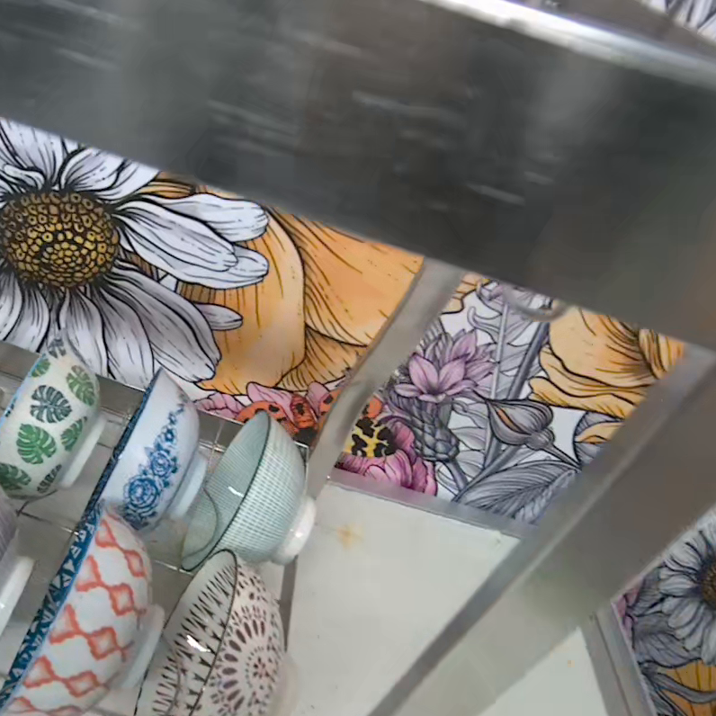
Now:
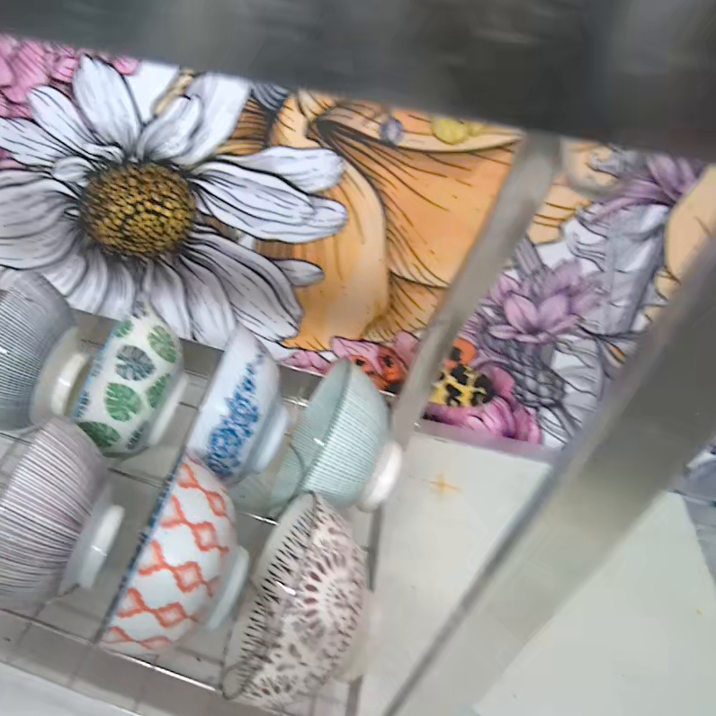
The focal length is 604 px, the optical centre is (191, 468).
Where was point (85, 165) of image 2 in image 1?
[2, 187]
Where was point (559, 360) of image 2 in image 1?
[455, 420]
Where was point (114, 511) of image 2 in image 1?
[22, 563]
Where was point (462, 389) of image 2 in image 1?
[368, 441]
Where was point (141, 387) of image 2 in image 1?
[56, 430]
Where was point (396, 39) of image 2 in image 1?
[382, 175]
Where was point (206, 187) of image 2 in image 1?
[130, 224]
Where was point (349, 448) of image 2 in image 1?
[267, 505]
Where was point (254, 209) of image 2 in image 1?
[177, 251]
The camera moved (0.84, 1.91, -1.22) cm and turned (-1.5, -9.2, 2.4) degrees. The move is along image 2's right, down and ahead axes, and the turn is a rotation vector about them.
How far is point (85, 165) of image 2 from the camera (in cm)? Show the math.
Same point in image 1: (2, 187)
Lens distortion: small, but non-square pixels can throw off triangulation
Depth: about 49.4 cm
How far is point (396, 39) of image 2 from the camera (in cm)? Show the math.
Same point in image 1: (382, 175)
Lens distortion: small, but non-square pixels can throw off triangulation
Depth: about 9.6 cm
